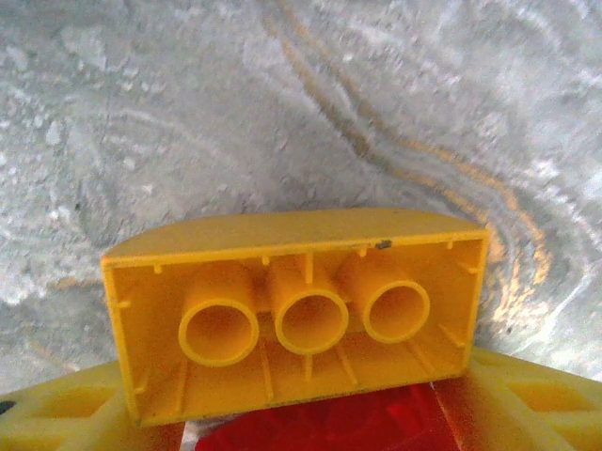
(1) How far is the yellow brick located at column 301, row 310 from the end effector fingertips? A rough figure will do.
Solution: 3 cm
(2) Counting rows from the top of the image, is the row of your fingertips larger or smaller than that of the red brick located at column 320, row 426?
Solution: smaller
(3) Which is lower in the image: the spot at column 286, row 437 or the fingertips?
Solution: the spot at column 286, row 437
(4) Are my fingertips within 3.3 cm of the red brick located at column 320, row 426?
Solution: yes
